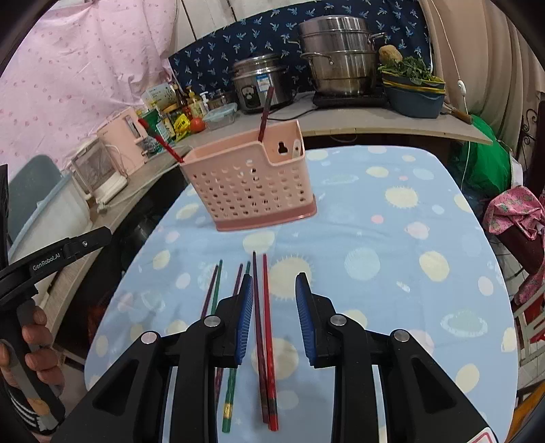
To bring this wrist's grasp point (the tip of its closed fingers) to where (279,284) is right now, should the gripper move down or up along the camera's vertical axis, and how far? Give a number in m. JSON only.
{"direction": "down", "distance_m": 0.036}

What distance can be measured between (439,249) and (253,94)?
33.01 inches

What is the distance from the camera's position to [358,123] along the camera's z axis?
0.517 metres

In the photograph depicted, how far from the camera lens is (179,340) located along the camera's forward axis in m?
0.070

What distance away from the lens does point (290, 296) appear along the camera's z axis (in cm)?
25.2

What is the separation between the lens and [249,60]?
653mm

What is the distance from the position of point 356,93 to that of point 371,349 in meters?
0.795

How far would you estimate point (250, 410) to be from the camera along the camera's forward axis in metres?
0.161

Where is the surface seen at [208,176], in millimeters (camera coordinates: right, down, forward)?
(-98, -78, 298)

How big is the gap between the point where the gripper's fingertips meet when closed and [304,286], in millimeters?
29

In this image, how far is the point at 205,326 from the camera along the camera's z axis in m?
0.072

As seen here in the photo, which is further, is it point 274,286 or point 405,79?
point 405,79

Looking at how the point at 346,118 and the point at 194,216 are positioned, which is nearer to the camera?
the point at 194,216

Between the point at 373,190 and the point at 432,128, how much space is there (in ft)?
1.199

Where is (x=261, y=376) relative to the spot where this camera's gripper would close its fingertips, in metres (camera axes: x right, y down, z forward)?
(-0.014, 0.122, 0.058)

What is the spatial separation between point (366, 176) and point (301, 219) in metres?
0.167

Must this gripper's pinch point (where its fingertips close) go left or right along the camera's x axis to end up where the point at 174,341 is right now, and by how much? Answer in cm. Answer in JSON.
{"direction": "left", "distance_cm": 4.1}

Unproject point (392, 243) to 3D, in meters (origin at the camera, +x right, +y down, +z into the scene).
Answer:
(0.163, 0.020, 0.257)

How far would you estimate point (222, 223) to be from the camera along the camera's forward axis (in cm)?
37.0

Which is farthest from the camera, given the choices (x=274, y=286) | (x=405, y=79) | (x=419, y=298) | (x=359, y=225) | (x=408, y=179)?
(x=405, y=79)

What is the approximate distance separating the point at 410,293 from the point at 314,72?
763 mm

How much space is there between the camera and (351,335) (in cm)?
6.7

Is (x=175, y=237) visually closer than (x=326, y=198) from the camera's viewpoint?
No

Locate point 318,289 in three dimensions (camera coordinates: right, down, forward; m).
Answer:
(0.054, 0.074, 0.247)

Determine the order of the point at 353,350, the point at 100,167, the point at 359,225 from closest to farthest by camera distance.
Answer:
the point at 353,350
the point at 359,225
the point at 100,167

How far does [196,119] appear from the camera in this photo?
2.764 ft

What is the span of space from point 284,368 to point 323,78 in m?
0.815
